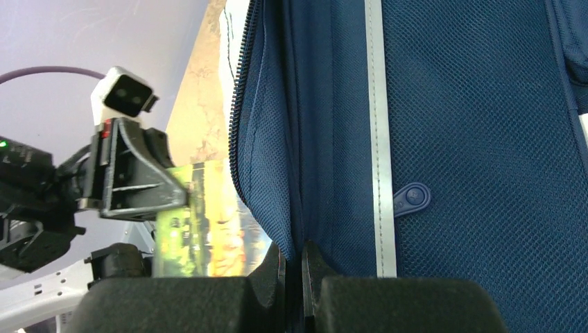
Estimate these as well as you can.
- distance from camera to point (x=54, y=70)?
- 0.555 m.
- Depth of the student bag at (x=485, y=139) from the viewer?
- 0.182 m.
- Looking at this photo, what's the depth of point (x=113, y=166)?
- 0.284 m.
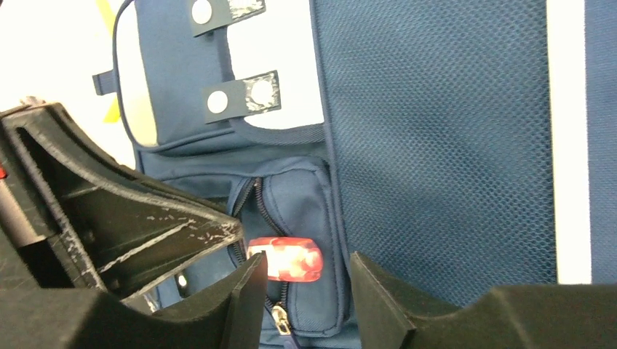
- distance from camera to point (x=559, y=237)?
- 0.122 m.
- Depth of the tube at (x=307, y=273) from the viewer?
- 0.168 m.
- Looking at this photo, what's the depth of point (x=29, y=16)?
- 0.518 m.
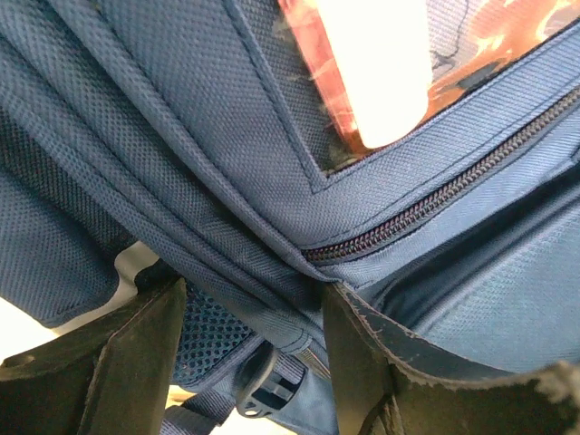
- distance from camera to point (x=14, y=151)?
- 0.092 m.
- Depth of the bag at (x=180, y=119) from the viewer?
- 0.086 m.
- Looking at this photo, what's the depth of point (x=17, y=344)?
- 0.144 m.
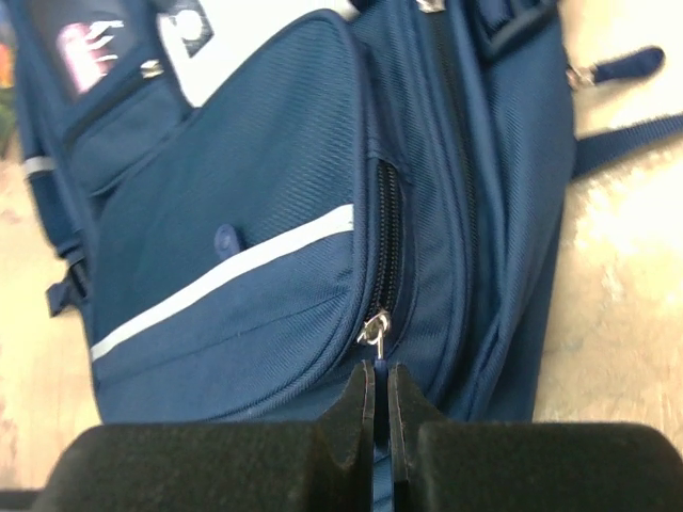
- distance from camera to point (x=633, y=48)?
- 0.196 m.
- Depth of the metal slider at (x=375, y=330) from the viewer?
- 0.151 m.
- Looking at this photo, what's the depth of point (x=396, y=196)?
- 0.161 m.
